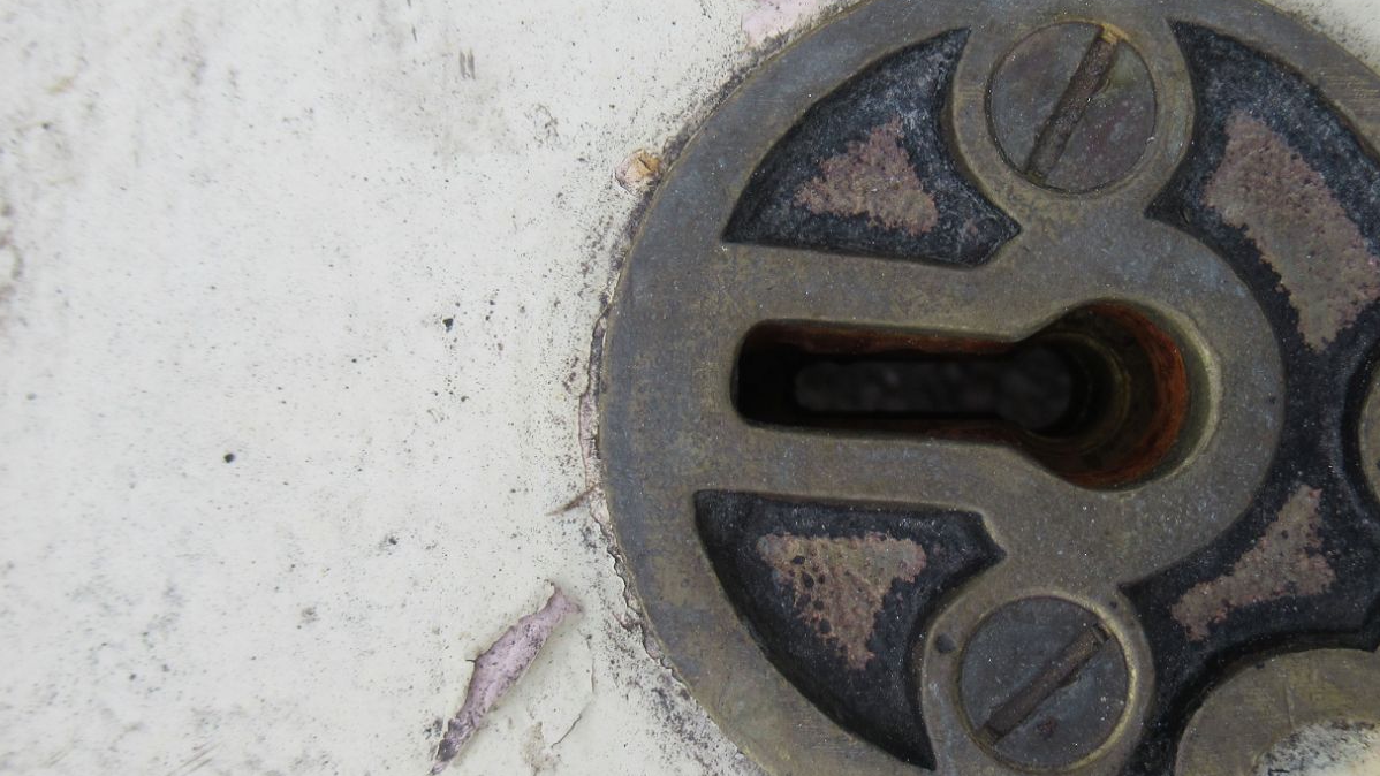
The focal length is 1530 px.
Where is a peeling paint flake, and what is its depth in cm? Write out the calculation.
Pixel: (501, 671)
Edges: (429, 773), (563, 590)
Size in the image = sqrt((563 - 429)^2 + (773 - 590)^2) = 227 px
Real size ≈ 1.2 cm
Depth = focal length * real size / size in the image = 1530 * 1.2 / 227 = 8.1 cm
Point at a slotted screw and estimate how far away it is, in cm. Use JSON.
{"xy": [1071, 107], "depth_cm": 7.7}
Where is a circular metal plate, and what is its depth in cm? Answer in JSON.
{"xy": [1109, 520], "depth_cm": 7.6}
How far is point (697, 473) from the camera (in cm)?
7.5
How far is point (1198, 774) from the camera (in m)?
0.076
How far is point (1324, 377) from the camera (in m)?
0.078
